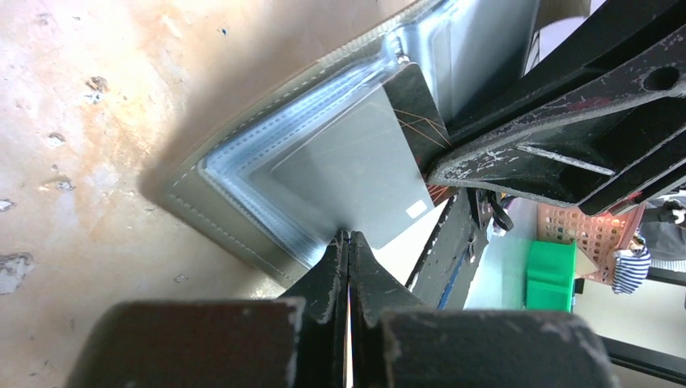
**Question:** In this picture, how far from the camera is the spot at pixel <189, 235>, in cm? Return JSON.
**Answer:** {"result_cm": 10.5}

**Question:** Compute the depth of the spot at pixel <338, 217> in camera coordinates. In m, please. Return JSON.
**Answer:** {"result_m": 0.132}

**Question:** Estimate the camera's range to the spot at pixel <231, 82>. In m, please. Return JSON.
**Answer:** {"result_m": 0.112}

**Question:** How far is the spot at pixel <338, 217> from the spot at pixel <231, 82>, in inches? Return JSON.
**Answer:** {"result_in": 2.3}

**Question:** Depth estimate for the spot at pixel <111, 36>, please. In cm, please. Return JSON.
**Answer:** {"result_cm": 8.3}

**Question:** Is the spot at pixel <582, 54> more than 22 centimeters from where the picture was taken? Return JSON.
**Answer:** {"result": false}

